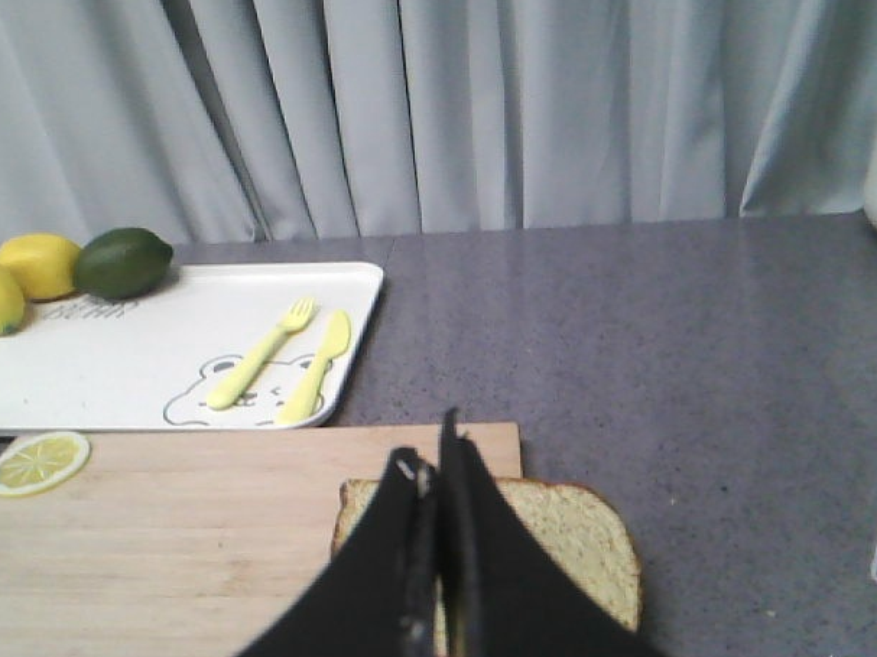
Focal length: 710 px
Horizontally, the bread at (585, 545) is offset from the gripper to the right.
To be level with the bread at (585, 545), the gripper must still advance 17 centimeters.
